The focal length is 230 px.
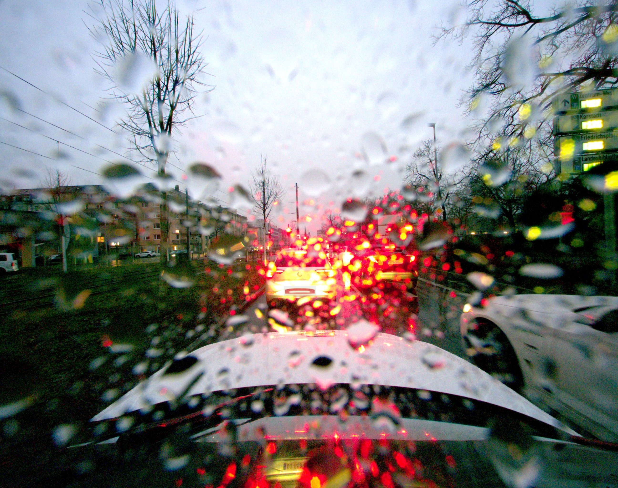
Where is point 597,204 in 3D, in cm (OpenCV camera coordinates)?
(2470, -332, 2012)

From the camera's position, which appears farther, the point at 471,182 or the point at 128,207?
the point at 128,207

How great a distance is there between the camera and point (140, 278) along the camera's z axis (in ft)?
37.8

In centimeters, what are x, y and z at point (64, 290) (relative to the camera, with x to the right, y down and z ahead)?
(-944, 179, 878)

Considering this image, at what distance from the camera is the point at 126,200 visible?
58.1 meters

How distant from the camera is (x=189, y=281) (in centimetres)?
977

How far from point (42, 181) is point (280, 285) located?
18867 mm

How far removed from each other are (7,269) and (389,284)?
1286 inches

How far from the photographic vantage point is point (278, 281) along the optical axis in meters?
5.26

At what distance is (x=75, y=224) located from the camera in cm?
3288

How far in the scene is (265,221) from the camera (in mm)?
14724

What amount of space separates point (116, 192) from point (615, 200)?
86.7m

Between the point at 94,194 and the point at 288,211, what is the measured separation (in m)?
61.4

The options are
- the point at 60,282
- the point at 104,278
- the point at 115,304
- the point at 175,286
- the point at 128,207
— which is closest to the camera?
the point at 115,304

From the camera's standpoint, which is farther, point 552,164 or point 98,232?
point 98,232

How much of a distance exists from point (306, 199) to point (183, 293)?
25.9 metres

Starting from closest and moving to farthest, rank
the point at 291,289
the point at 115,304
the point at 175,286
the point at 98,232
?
1. the point at 291,289
2. the point at 115,304
3. the point at 175,286
4. the point at 98,232

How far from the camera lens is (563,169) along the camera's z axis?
6.35m

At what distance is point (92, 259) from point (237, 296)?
140 feet

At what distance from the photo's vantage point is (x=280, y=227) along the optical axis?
3171cm

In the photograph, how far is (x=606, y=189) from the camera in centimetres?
2177

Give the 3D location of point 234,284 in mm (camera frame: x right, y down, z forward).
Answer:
(-2833, 1504, 8326)

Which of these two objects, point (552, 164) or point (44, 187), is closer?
point (552, 164)
